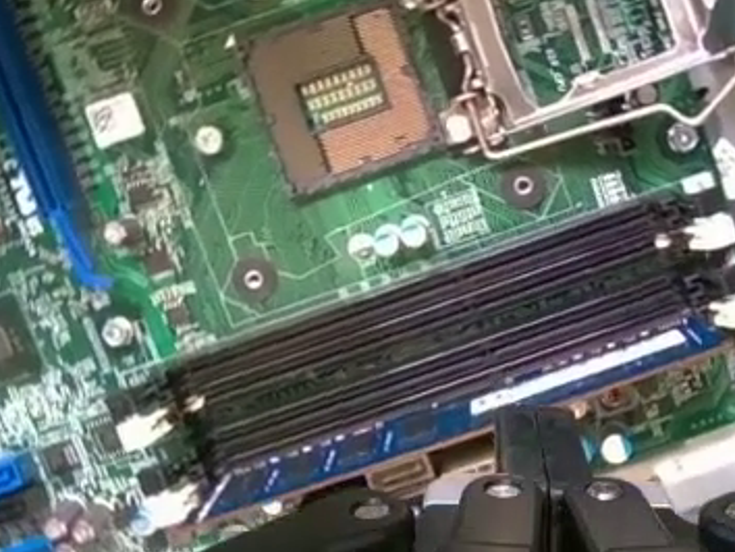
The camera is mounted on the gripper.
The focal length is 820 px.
How far does the ram at (434, 428) lie from the point of view of this shot?
A: 12 inches B: 8 inches C: 19 inches D: 5 inches
Answer: B
If you measured straight from the ram at (434, 428) to the open CPU socket at (356, 98) with a ruler, what would you get?
A: 6 inches B: 3 inches
Answer: B
depth of the open CPU socket at (356, 98)
A: 15 inches B: 8 inches
Answer: B
What distance separates the surface at (538, 494) from the surface at (686, 443)?
A: 2 inches B: 7 inches C: 3 inches D: 5 inches
Answer: D
Compute the depth of the surface at (256, 455) in camera coordinates.
A: 15 inches B: 9 inches C: 44 inches D: 26 inches
Answer: B
Order the surface at (167, 497) and the surface at (538, 494) by distance to the camera: which is closest?
A: the surface at (538, 494) B: the surface at (167, 497)
Answer: A
